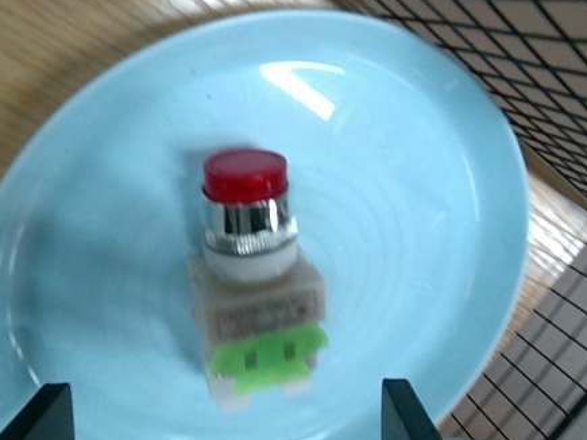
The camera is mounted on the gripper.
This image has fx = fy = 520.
The alignment correction needed for the pale blue plate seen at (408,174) in the gripper frame is 6.1 centimeters right and 6.7 centimeters up.
The alignment correction needed for the red cap in the gripper frame is 0.5 centimeters right and 6.9 centimeters up.
Depth-wise, along the approach, the pale blue plate lies in front of the fingers by 2.4 centimeters.
